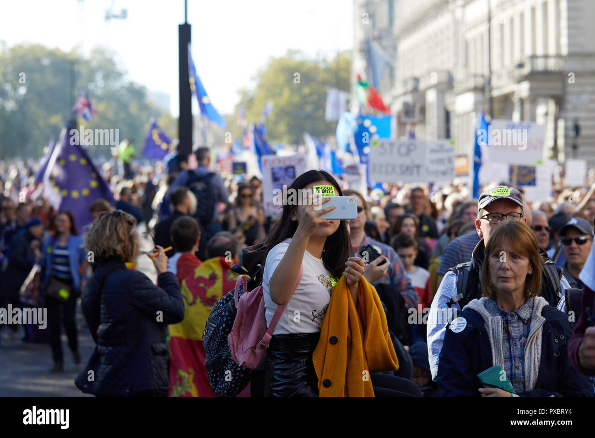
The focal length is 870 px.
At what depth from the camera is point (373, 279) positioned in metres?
3.75

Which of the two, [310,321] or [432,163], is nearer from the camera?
[310,321]

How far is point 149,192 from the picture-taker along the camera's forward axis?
2369 centimetres

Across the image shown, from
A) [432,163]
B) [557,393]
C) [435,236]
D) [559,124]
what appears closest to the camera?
[557,393]

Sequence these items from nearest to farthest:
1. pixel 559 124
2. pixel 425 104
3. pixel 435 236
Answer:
pixel 435 236, pixel 559 124, pixel 425 104

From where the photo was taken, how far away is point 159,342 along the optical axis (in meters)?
5.38

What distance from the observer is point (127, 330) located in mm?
5230

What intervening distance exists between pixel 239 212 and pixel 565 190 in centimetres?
792

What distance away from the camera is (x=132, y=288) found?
5.22 meters

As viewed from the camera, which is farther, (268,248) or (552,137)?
(552,137)

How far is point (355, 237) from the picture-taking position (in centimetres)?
646

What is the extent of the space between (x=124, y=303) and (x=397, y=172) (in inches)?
383

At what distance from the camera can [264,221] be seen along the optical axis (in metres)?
12.2

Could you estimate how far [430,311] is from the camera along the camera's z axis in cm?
409

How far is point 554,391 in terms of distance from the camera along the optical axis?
3477 millimetres

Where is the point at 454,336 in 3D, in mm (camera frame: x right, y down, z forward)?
(638, 478, 3549)

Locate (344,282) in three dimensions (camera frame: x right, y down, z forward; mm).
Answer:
(189, 255, 3498)

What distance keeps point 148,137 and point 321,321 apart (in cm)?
2396

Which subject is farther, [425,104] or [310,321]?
[425,104]

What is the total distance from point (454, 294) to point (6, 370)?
697cm

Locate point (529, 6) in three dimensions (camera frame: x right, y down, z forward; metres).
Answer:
(13.99, -12.83, 52.78)

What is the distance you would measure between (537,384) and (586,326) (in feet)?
2.63

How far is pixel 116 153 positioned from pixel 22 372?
3401 centimetres
